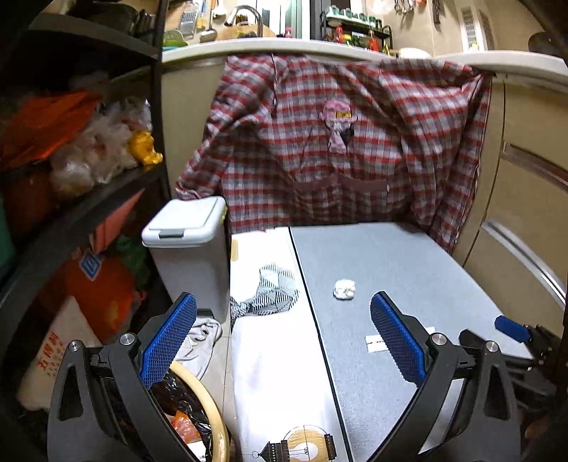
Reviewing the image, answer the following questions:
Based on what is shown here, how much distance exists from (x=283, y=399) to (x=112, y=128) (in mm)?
733

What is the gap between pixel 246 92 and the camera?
0.493 meters

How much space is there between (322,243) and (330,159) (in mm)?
266

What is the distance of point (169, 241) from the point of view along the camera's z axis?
0.441 meters

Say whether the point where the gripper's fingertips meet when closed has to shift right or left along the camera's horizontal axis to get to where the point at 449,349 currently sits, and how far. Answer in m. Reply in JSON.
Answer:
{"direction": "right", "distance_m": 0.062}

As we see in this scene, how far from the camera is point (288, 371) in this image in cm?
23.0

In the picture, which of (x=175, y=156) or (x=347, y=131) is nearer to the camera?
(x=347, y=131)

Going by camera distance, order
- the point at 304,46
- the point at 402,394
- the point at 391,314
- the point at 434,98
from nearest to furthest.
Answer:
1. the point at 391,314
2. the point at 402,394
3. the point at 434,98
4. the point at 304,46

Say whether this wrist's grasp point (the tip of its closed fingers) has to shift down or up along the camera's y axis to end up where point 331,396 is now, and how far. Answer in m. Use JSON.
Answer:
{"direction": "down", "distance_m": 0.156}

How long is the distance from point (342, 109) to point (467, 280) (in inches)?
20.85

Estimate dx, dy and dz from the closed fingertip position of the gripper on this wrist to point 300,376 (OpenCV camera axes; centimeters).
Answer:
(2.0, 14.1, 9.2)

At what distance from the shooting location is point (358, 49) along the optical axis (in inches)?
18.17

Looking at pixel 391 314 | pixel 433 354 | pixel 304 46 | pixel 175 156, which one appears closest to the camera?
pixel 433 354

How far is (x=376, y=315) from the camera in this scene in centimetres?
10.0

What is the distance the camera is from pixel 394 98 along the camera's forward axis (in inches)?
15.51

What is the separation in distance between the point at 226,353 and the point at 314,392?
41.6 cm

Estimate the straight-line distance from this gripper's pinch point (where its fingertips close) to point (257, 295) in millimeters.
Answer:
230

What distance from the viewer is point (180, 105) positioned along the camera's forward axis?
20.44 inches

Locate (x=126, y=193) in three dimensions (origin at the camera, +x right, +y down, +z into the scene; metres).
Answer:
(-0.357, -0.085, 0.395)

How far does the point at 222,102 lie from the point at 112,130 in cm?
33.9

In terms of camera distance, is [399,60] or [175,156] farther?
[175,156]

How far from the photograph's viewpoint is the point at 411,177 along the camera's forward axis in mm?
454

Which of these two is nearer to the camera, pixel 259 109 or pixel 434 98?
pixel 434 98

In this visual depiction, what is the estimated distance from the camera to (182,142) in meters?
0.573

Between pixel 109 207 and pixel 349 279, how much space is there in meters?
0.493

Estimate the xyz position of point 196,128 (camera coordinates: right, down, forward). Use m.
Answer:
(-0.258, -0.304, 0.558)

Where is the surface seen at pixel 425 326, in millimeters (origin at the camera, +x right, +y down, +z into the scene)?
(226, 152, 274)
